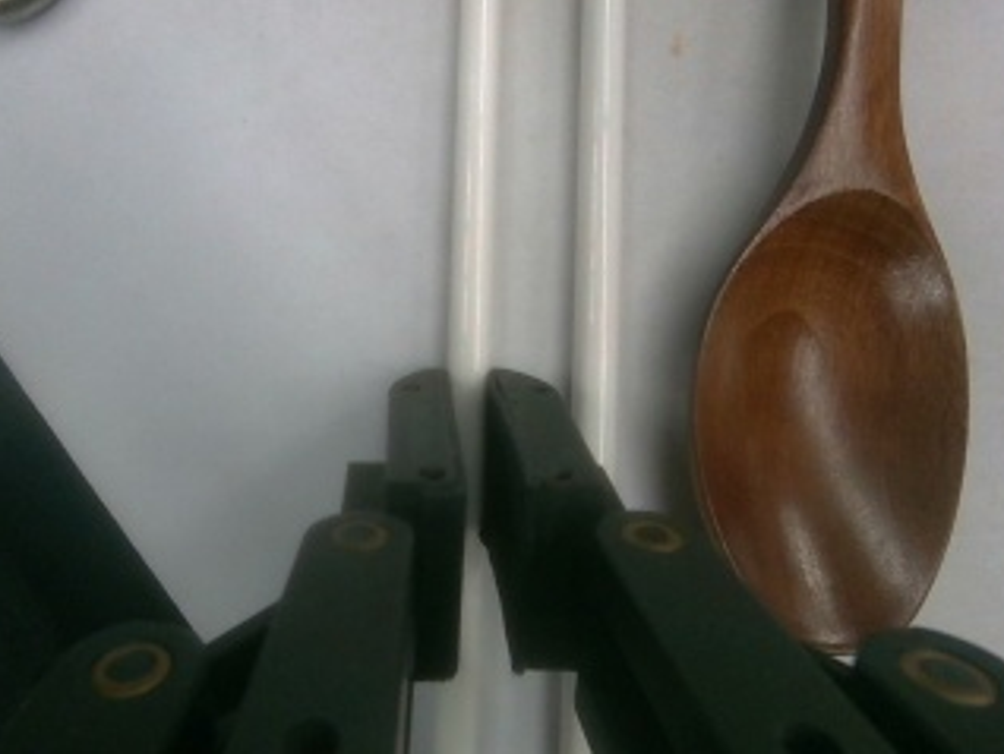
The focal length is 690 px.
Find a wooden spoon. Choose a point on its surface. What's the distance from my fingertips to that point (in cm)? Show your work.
Where the fingertips would meet: pixel (460, 415), depth ≈ 11.2 cm
Wooden spoon: pixel (831, 389), depth ≈ 10.5 cm
Ahead = object depth − fingertip depth = 10.5 − 11.2 = -0.7 cm
Right of the fingertips ≈ 5.7 cm
Down from the fingertips ≈ -0.4 cm
Straight-line distance = √(ahead² + right² + down²) = √((-0.7)² + 5.7² + (-0.4)²) = 5.8 cm
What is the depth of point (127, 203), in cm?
10.2
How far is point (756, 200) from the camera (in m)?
0.107
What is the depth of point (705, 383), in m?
0.100
